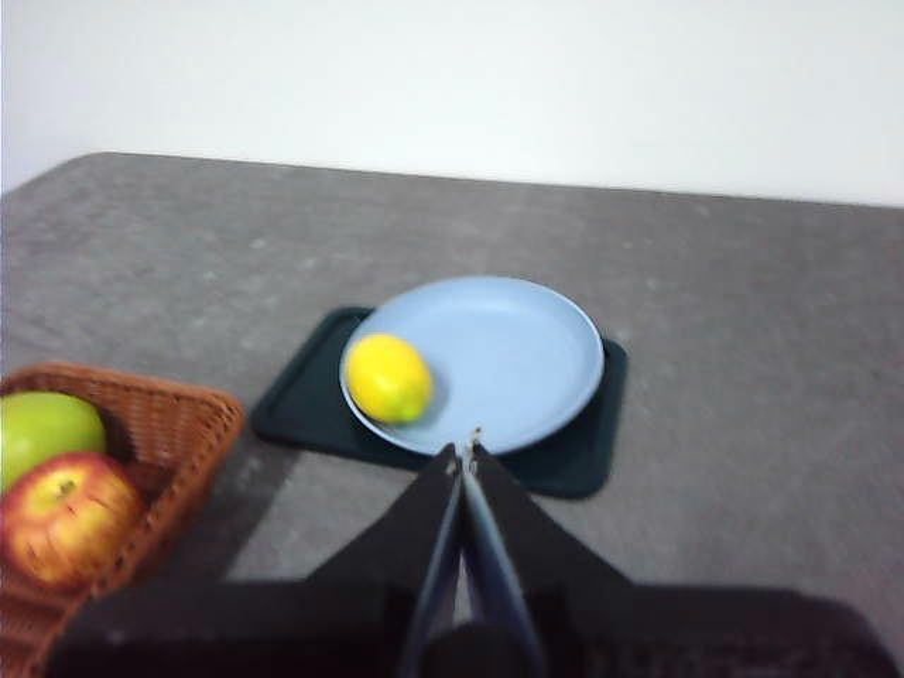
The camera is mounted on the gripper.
1. Could you work out how the black tray @ (302, 410) must move to reach the lemon @ (387, 375), in terms of the camera's left/right, up/down and forward/back? Measure in m. Count right and down and forward as positive.
0.071, -0.030, -0.050
2. Seen in the photo, is the basket @ (171, 431) positioned left or right of the lemon?
left
3. Compared to the plate @ (510, 349), does the basket @ (171, 431) lie to the left or the right in this wrist-camera image?
left
4. Is the lemon narrow enough to fit between gripper fingers opened all the way to 0.024 m?
no
